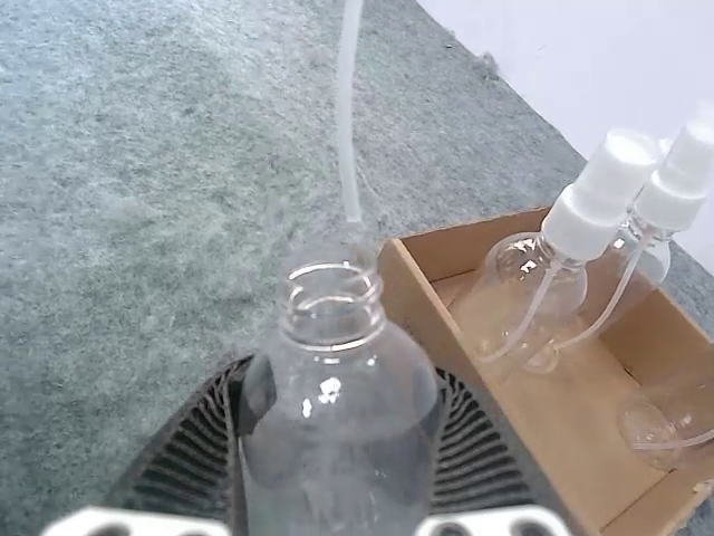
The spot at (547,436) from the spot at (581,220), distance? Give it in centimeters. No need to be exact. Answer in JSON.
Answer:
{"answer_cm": 16}
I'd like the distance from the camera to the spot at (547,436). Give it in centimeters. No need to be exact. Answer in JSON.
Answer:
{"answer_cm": 30}
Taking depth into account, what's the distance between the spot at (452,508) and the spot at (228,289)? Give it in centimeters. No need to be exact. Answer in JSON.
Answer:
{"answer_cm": 22}
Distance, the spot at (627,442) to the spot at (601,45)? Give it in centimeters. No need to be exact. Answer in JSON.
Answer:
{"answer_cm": 40}
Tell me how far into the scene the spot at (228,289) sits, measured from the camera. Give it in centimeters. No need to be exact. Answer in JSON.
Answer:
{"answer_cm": 28}
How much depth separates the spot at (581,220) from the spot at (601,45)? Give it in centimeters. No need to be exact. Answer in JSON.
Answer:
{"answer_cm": 32}
